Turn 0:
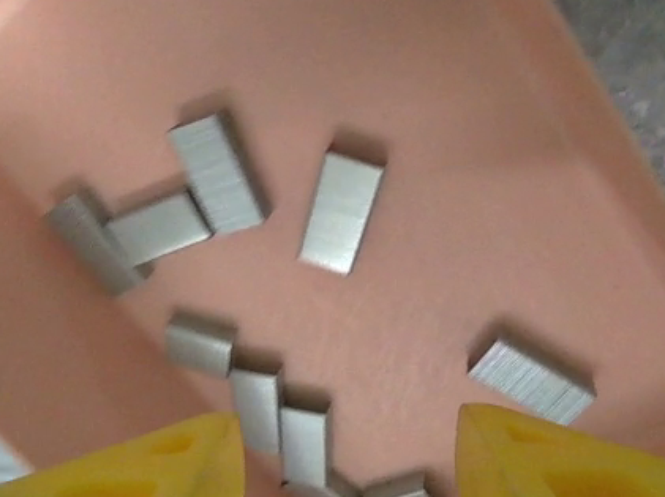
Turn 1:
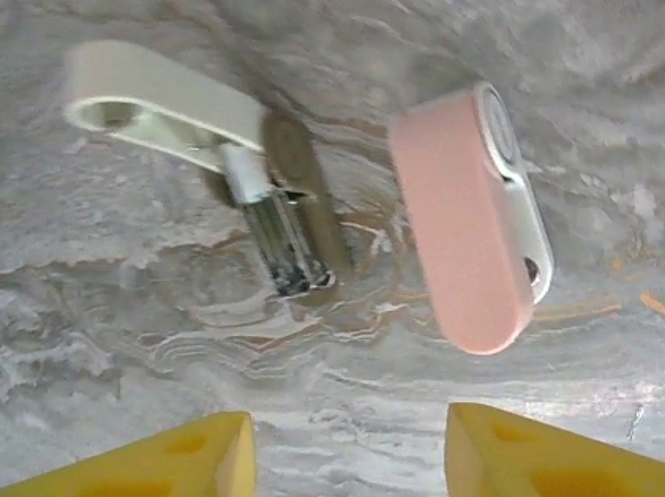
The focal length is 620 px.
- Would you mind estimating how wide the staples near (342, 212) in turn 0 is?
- 0.012 m.
